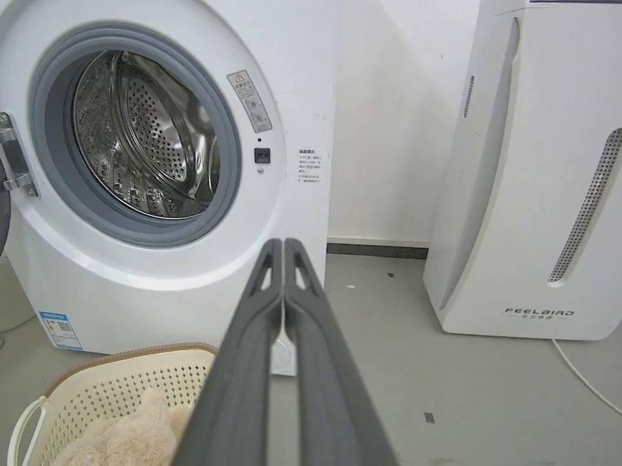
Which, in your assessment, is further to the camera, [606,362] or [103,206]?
[606,362]

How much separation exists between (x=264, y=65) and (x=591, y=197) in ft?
2.001

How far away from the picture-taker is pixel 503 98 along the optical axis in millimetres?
562

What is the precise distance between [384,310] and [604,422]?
46.6 cm

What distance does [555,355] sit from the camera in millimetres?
767

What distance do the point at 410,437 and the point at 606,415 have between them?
393 millimetres

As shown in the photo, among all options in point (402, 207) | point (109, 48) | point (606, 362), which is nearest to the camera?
point (109, 48)

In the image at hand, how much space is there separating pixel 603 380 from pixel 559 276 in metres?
0.251

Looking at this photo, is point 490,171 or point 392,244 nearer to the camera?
point 490,171

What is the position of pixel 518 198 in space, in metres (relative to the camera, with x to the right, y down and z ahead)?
(0.372, -0.063, 0.607)

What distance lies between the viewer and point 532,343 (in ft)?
2.616

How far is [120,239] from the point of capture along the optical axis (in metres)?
0.536

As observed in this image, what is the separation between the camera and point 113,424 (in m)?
0.401

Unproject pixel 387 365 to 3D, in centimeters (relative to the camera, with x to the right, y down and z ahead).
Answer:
(16.8, 29.4, 73.0)

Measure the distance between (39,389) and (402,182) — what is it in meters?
1.034

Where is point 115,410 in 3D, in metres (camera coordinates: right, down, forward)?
(-0.358, 0.328, 0.547)

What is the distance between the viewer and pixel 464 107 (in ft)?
2.264

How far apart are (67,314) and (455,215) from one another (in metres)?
0.864

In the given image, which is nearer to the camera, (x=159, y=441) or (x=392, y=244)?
(x=159, y=441)

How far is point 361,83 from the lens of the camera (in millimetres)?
841

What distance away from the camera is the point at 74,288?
0.571 m

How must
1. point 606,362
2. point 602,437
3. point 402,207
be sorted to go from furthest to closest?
point 402,207 → point 606,362 → point 602,437

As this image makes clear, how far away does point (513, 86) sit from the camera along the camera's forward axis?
0.533m
